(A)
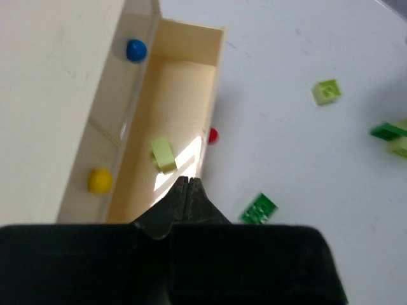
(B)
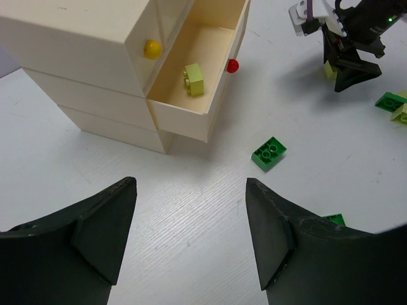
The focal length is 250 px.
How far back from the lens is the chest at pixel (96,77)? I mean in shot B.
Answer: 27.3 cm
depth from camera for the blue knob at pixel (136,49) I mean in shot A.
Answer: 19.7 cm
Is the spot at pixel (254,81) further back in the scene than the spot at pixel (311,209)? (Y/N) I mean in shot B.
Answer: Y
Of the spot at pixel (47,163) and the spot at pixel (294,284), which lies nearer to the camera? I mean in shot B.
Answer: the spot at pixel (294,284)
